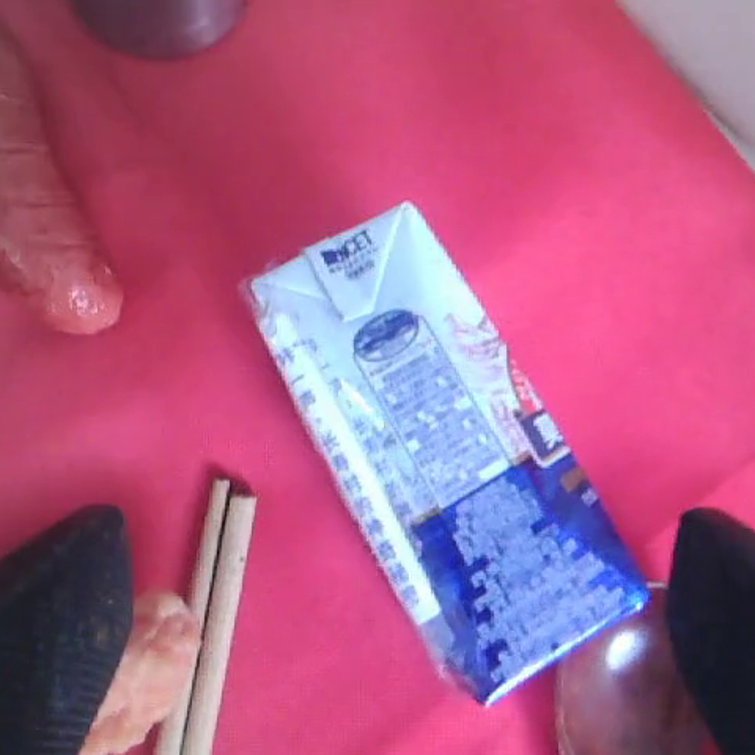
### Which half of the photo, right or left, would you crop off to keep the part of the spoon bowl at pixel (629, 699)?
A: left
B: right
A

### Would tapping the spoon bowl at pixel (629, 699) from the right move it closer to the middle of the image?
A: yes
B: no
A

